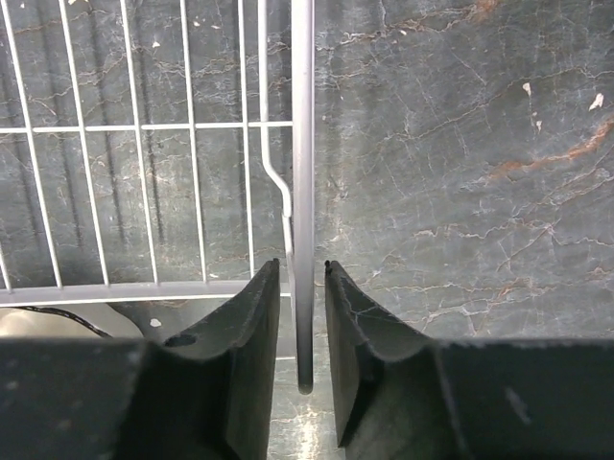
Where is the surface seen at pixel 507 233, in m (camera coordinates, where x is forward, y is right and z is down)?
(0.256, 0.138, 0.001)

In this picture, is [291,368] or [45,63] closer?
[45,63]

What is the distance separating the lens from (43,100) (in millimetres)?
219

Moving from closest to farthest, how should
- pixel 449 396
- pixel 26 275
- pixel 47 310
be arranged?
pixel 449 396
pixel 47 310
pixel 26 275

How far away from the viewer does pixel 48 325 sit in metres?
0.208

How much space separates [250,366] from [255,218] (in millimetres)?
173

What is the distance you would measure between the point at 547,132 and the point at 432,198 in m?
0.084

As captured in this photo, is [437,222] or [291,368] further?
[291,368]

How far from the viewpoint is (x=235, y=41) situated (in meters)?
0.216

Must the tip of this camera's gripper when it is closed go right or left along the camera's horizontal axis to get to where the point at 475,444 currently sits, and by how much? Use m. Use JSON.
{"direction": "right", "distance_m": 0.016}

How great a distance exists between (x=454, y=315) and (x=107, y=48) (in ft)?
0.928

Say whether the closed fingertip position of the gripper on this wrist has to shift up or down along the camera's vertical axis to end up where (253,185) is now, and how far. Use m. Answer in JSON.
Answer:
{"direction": "up", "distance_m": 0.046}

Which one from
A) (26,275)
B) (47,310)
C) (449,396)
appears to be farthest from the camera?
(26,275)

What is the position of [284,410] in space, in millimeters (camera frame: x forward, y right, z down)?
(285, -17, 138)

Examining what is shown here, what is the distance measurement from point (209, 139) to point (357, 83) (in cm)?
9.6

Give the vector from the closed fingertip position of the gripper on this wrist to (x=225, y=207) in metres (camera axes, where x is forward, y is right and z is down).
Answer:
(0.092, -0.050, -0.032)

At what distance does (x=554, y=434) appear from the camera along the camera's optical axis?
30mm

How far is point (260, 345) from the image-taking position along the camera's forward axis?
9.2 cm

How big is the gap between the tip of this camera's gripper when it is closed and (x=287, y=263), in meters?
0.102

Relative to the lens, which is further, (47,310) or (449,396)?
(47,310)

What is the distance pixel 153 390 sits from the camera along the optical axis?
0.121 feet

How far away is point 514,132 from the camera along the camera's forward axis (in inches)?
9.36

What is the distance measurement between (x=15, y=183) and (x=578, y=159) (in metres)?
0.361

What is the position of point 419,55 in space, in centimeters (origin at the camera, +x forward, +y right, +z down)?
(22.2, 6.7, -10.5)

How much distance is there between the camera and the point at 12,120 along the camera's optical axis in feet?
0.724

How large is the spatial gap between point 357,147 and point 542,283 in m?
0.168

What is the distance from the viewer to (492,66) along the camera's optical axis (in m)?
0.226
